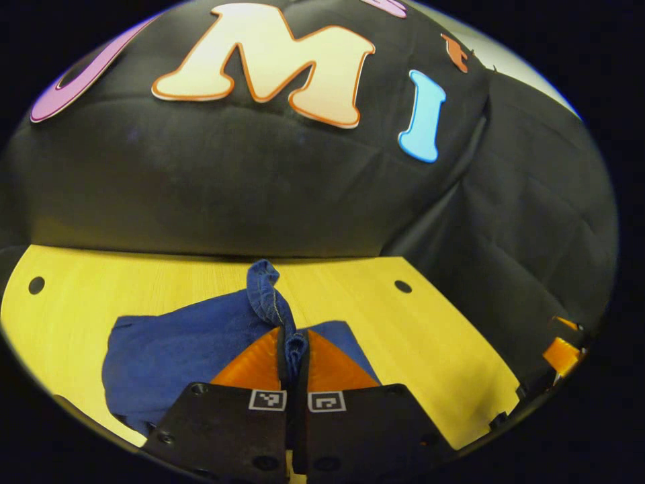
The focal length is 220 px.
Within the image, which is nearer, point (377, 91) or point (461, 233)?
point (377, 91)

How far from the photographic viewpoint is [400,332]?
1.265ft

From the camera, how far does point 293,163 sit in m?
0.337

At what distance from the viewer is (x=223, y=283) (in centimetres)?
36.6

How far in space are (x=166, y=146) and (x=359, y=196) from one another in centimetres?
38.8

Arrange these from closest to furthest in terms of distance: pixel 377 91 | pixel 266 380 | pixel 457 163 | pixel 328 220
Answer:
pixel 266 380, pixel 377 91, pixel 328 220, pixel 457 163

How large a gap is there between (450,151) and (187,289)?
2.538 ft

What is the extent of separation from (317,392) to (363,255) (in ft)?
1.874

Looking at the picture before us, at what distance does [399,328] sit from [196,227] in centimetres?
45.6

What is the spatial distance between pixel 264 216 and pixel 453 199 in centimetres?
63.3

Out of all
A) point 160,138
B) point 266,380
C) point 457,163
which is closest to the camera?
point 266,380

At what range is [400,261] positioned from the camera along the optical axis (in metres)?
0.680

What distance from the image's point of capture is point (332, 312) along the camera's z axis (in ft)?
1.280

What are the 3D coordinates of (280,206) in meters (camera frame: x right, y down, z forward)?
(-0.076, -0.075, 0.384)

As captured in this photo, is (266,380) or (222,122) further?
(222,122)

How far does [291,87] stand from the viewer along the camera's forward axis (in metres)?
0.245

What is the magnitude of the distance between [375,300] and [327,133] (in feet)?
1.311

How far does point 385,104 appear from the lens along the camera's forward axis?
1.106 feet

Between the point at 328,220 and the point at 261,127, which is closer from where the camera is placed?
the point at 261,127

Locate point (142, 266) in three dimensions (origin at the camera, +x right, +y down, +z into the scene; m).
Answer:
(-0.351, 0.053, 0.311)

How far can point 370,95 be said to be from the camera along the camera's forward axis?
30.9 cm

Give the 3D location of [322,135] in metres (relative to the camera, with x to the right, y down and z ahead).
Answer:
(0.004, -0.205, 0.326)

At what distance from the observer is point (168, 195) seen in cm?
27.3
